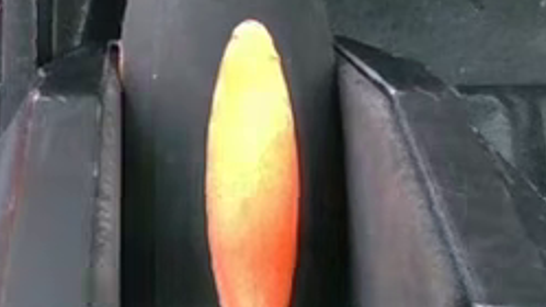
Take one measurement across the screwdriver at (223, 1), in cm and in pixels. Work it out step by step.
Real span ≈ 1.8 cm
Edges: (130, 1), (321, 1)
Span in the image = 321 - 130 = 191 px
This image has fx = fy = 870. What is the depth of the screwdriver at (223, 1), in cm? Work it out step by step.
Distance from the camera = focal length × real span / span in the image = 870 × 1.8 / 191 = 8.2 cm
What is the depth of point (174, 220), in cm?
7.6
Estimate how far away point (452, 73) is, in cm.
10.5
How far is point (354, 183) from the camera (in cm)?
7.7
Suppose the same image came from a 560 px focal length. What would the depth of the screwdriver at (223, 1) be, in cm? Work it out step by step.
Distance from the camera = focal length × real span / span in the image = 560 × 1.8 / 191 = 5.3 cm
